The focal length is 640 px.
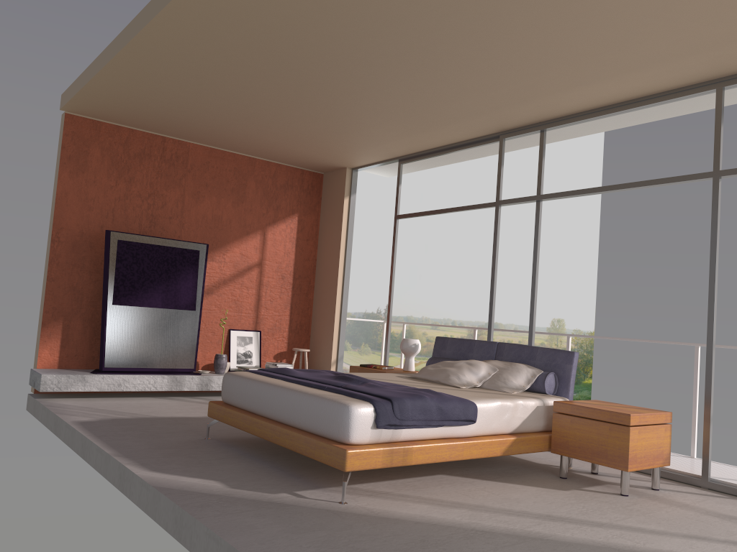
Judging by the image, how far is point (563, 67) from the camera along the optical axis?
500cm

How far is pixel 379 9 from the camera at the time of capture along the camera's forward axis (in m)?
4.30

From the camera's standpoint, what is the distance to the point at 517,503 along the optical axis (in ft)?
13.0

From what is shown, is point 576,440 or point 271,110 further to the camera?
point 271,110

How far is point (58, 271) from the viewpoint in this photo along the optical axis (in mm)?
7126

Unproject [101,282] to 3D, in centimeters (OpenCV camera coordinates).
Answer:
(-309, 8, 740)

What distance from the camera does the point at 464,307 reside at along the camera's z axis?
2546 cm

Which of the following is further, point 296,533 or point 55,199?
point 55,199

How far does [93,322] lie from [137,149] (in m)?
2.11

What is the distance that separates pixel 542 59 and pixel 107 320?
16.9 feet

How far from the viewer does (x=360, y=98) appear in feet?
19.9

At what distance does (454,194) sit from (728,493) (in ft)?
71.4

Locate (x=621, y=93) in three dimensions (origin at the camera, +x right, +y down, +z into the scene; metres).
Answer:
(2.16, -1.56, 5.44)

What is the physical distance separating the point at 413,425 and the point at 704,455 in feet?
7.81

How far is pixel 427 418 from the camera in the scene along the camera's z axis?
13.5 ft

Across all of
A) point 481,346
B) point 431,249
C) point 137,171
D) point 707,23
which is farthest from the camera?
point 431,249

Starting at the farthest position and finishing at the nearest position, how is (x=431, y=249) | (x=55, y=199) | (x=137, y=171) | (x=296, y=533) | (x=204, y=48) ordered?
(x=431, y=249) → (x=137, y=171) → (x=55, y=199) → (x=204, y=48) → (x=296, y=533)

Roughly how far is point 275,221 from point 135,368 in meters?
2.77

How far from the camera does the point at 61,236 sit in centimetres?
715

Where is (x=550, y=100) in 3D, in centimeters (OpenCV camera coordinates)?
(164, -158, 575)

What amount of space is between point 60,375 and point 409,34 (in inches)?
192

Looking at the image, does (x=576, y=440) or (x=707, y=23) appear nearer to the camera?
(x=707, y=23)

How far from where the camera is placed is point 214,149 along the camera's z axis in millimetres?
8260
